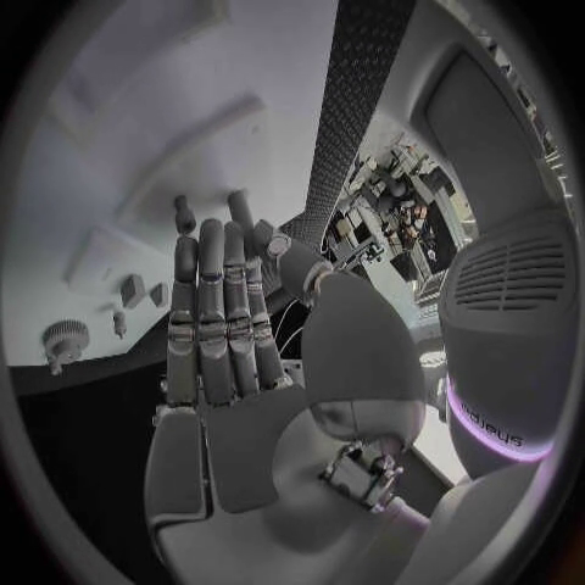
depth reading for the surface at (218, 120) (centimeters) = 7
depth at the surface at (369, 157) (centimeters) = 162
distance from camera to the surface at (422, 195) (centimeters) = 167
depth of the surface at (141, 266) (centimeters) = 11
